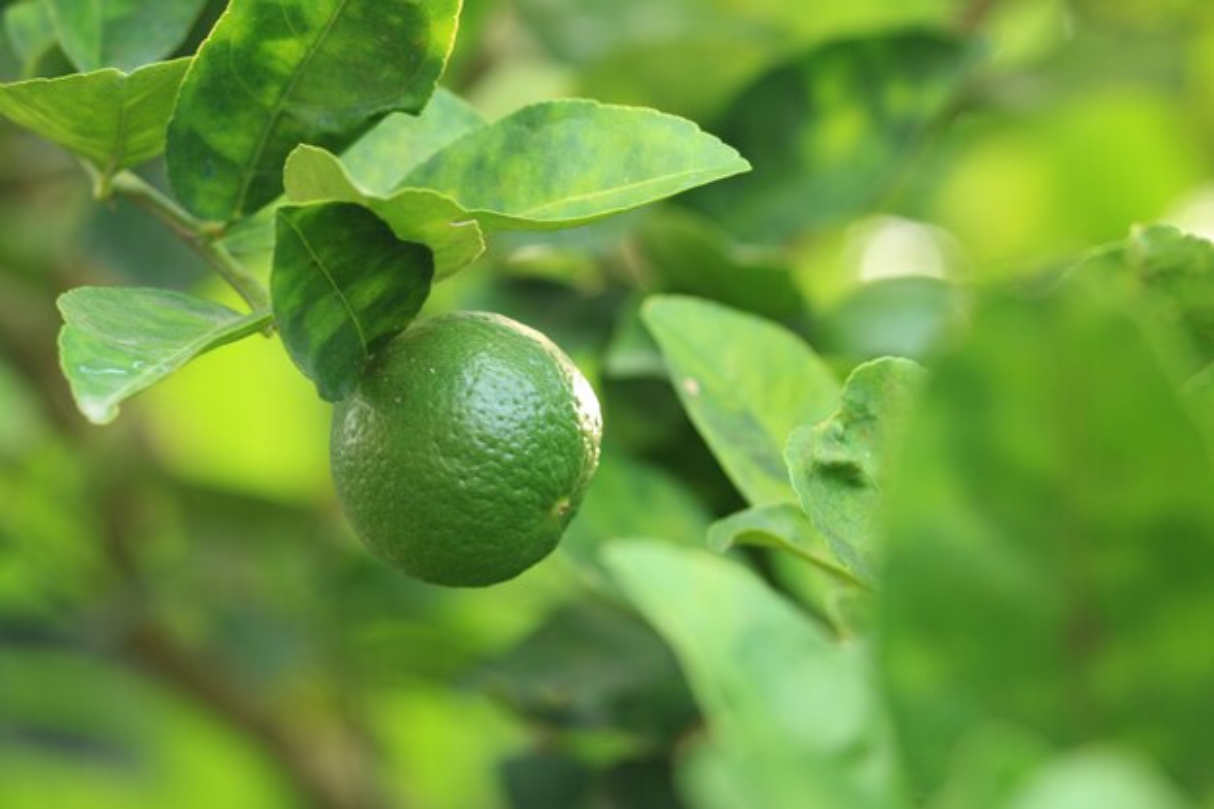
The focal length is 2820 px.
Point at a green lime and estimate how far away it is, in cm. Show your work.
Pixel: (466, 449)
Edge pixels: (390, 561), (542, 334)
Apparent size = √((542 − 390)² + (561 − 334)²) = 273 px
Actual size ≈ 5.0 cm
Distance = focal length × actual size / apparent size = 2820 × 5.0 / 273 = 51.6 cm
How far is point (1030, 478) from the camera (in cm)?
38.8
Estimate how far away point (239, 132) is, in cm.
53.8
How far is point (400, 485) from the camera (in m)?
0.511
